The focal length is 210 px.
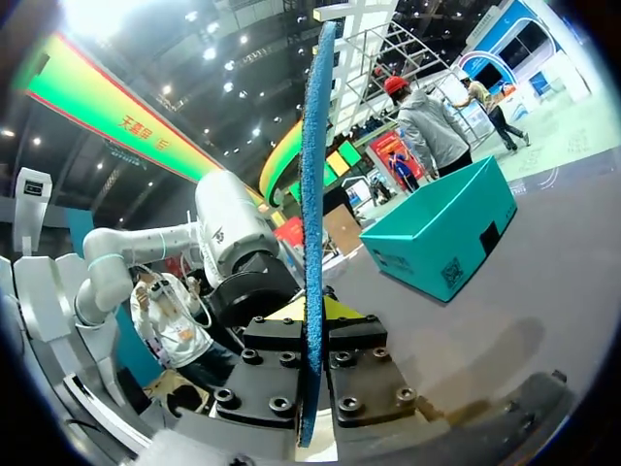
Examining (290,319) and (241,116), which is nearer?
(290,319)

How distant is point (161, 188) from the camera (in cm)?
540.4

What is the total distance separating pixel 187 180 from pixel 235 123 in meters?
2.45

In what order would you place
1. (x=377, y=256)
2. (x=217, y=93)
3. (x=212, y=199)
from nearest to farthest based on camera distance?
(x=212, y=199) < (x=377, y=256) < (x=217, y=93)

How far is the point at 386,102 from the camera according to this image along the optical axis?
7481 millimetres

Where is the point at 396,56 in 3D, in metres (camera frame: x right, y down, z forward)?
(3.184, -6.515, 5.599)

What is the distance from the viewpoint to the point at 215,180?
32.2cm

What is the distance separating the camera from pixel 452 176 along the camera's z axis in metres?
0.47

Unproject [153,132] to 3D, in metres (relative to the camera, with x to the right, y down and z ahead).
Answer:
(-4.428, -2.497, 3.943)

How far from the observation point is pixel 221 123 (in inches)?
215.48

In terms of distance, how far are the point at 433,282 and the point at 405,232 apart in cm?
37.0

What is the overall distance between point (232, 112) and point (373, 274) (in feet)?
21.48

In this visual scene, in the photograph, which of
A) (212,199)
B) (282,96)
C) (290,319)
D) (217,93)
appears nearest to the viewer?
(290,319)

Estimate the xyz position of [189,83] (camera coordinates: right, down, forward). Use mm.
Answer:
(-3313, -3688, 3748)

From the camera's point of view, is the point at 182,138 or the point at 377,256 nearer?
the point at 377,256

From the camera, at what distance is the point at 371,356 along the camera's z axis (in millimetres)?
66

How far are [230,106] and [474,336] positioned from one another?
6787 millimetres

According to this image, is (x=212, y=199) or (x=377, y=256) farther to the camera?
(x=377, y=256)

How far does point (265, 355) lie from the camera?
0.07 m

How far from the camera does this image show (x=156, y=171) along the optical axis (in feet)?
15.77

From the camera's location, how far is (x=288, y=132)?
293.26 inches

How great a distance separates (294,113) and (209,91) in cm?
345.7

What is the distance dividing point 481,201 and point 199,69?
609.7 cm
